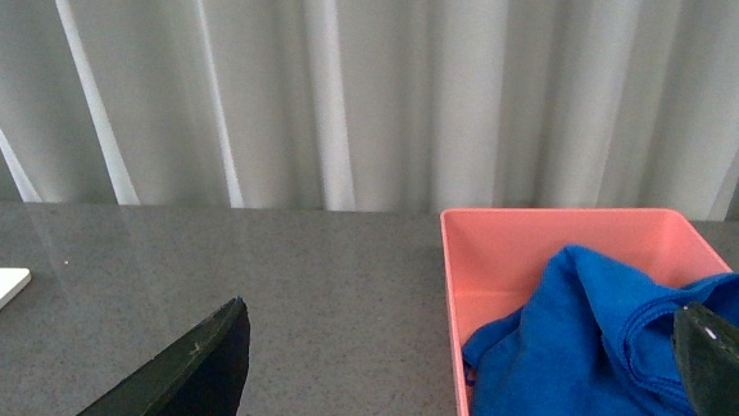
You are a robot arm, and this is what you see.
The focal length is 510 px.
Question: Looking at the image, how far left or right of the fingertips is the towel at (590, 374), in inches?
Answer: right 5.4

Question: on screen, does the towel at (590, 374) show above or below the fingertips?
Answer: below

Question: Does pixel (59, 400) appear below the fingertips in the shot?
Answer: yes

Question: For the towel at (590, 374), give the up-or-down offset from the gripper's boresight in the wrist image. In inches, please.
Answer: down 10.1

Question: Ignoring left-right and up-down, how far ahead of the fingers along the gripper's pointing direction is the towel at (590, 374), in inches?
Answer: 8.3

